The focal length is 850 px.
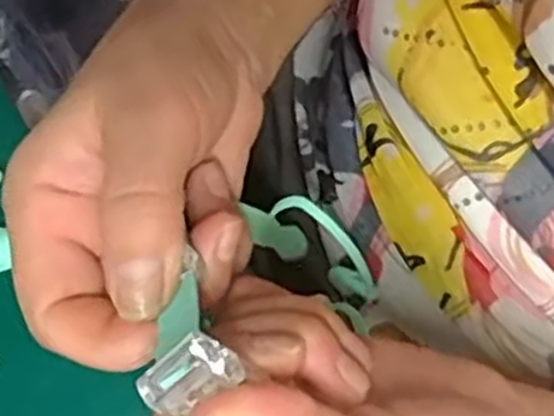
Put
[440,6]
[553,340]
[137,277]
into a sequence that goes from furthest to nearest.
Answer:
[553,340], [440,6], [137,277]

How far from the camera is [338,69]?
1.309 feet

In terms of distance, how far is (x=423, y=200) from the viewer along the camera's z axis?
13.60 inches

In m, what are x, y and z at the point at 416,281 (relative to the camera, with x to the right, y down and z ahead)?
(0.060, 0.032, 0.365)

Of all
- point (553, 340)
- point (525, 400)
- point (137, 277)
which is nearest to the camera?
point (137, 277)

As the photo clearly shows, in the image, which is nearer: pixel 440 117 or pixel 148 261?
pixel 148 261

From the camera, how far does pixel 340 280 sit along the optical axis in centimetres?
36.8

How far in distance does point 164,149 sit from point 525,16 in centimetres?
11.6

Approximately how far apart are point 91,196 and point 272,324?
6.1cm

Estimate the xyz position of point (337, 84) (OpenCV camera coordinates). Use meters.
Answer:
(0.029, -0.059, 0.401)

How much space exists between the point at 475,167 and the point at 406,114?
1.74 inches

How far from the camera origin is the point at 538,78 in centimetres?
27.3

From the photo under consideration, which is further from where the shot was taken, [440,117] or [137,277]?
[440,117]

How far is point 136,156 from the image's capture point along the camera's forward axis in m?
0.218

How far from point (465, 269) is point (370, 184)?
60 mm

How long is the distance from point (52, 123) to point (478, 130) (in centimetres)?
14.6

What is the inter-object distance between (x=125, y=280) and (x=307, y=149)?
0.235 metres

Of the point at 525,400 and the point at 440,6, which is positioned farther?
the point at 440,6

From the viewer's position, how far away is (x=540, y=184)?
0.943 ft

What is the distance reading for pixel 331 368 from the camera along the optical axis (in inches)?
8.50

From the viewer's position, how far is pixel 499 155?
0.293 m

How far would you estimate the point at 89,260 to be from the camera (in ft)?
0.767

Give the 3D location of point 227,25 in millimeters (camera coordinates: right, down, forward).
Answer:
(-15, -57, 264)
